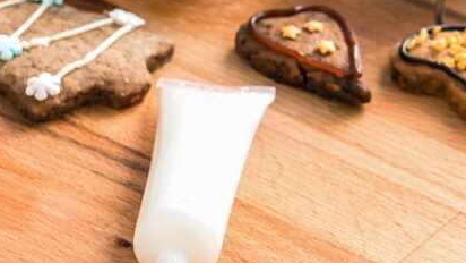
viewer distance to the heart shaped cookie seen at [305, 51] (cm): 56.3
